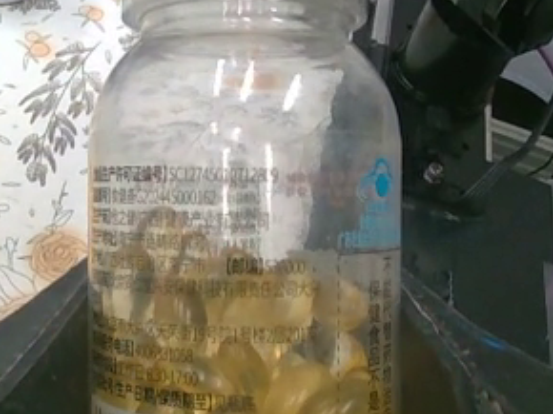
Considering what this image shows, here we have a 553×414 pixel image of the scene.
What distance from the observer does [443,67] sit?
1.456 feet

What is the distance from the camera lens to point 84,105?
0.400 m

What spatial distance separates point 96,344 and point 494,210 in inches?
14.25

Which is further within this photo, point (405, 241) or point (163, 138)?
point (405, 241)

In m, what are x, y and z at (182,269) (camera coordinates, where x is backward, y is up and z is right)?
(-0.102, -0.009, -0.013)

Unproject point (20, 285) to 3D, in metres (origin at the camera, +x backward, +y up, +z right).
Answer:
(-0.325, -0.034, -0.113)

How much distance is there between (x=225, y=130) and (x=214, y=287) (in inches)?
0.85

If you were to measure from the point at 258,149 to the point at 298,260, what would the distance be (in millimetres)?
16

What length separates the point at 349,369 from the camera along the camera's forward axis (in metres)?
0.105

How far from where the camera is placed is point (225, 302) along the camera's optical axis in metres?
0.101

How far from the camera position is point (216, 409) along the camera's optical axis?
10.0 centimetres

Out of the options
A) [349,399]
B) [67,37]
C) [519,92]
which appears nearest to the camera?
[349,399]

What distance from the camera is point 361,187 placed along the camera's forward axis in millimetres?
108

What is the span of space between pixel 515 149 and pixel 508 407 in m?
0.423

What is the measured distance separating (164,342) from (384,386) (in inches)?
1.28

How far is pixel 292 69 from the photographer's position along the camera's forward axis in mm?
108

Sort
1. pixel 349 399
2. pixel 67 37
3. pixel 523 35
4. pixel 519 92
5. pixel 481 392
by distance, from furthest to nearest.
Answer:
pixel 519 92
pixel 67 37
pixel 523 35
pixel 349 399
pixel 481 392

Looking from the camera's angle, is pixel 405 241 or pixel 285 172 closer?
pixel 285 172

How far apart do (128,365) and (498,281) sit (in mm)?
333

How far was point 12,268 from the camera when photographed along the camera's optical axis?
329mm

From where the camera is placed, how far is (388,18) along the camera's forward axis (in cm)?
53.4

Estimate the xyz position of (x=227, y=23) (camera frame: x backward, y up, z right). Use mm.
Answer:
(-108, 27, -7)

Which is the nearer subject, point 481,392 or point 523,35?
point 481,392
